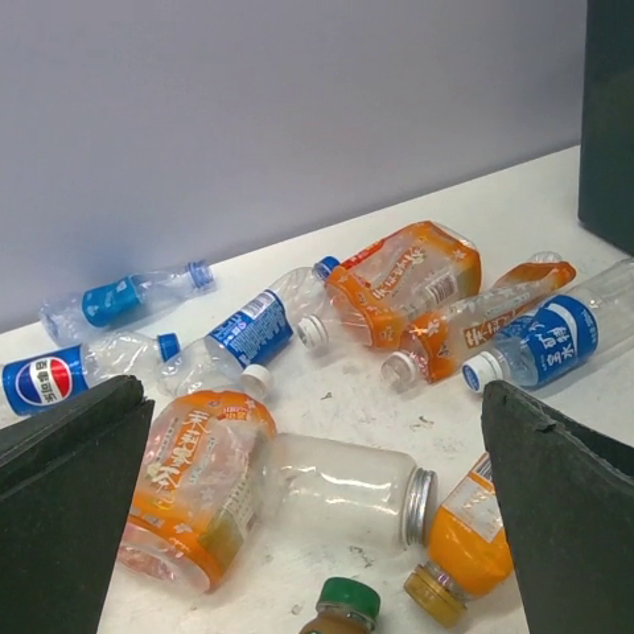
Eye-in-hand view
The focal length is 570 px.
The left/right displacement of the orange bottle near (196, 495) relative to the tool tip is nine centimetres left.
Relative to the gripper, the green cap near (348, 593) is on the right.
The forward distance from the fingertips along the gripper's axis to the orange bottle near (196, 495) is eight centimetres.
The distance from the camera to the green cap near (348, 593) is thirty-six centimetres.
